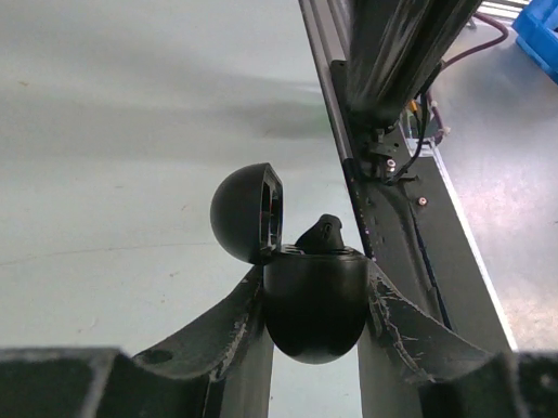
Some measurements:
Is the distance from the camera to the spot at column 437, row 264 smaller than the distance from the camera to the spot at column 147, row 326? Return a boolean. False
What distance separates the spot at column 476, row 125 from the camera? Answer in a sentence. Relative to the camera, the spot at column 476, row 125 sits at a depth of 616 mm.
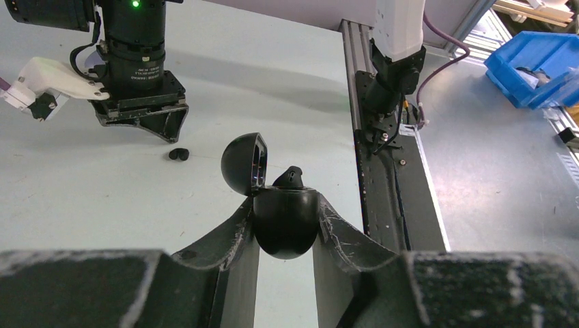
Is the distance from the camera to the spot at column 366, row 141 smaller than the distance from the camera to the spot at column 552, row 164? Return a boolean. True
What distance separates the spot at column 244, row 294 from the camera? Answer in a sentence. Relative to the camera, the spot at column 244, row 294 sits at a depth of 83 mm.
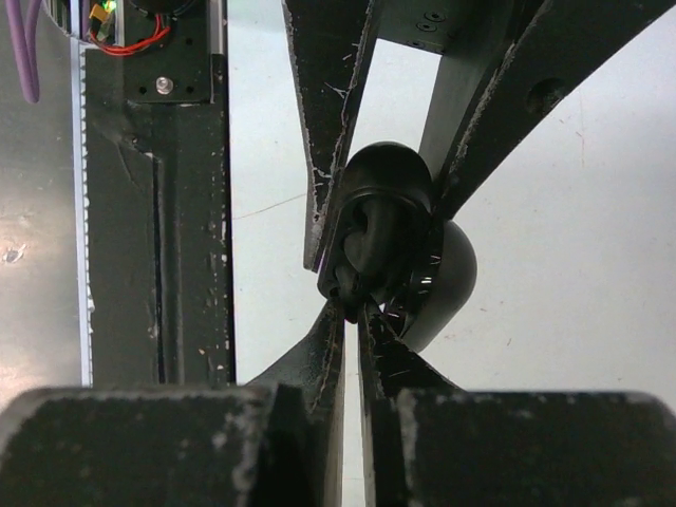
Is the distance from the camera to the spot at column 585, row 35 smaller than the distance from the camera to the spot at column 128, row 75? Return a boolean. True
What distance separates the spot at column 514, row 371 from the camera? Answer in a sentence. Relative to the camera, the spot at column 514, row 371 sits at a depth of 398 mm.
